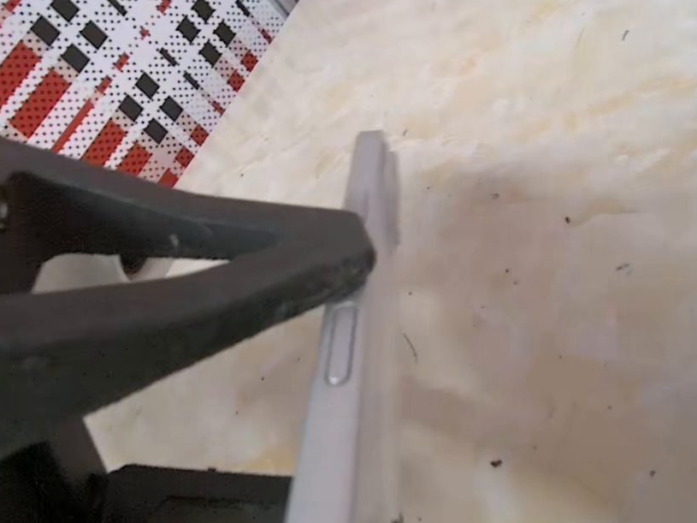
What's the z-distance of point (406, 29) from the camera?
A) 15.4 centimetres B) 43.2 centimetres C) 30.6 centimetres D) 21.7 centimetres
B) 43.2 centimetres
how far away is point (666, 103) from the camera in this shot
A) 99.1 centimetres B) 48.4 centimetres C) 11.5 centimetres D) 23.6 centimetres
D) 23.6 centimetres
Give me the depth of point (682, 506).
A) 15.7 centimetres B) 3.5 centimetres C) 1.7 centimetres D) 7.4 centimetres
A) 15.7 centimetres
What's the z-distance of point (573, 282) from the camera?
A) 46.1 centimetres B) 21.8 centimetres C) 10.3 centimetres
B) 21.8 centimetres
How far is point (570, 262) from where the picture was taken?
A) 14.3 centimetres B) 22.4 centimetres C) 35.3 centimetres
B) 22.4 centimetres
